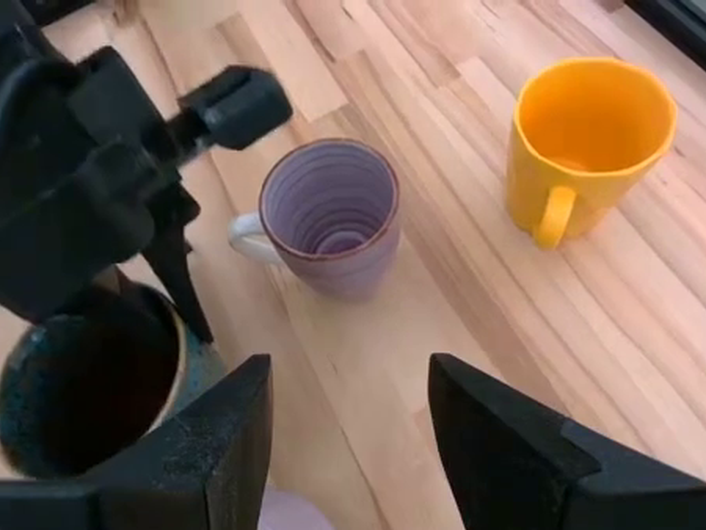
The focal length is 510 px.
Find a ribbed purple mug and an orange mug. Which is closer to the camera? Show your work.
Ribbed purple mug: pixel (320, 229), depth ≈ 38.5 cm
Orange mug: pixel (592, 132), depth ≈ 34.8 cm
Depths: 34.8 < 38.5
Answer: orange mug
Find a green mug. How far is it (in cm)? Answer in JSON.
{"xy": [90, 389], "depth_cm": 27.4}
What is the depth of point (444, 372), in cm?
9.6
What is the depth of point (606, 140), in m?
0.341
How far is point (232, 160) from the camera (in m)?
0.464
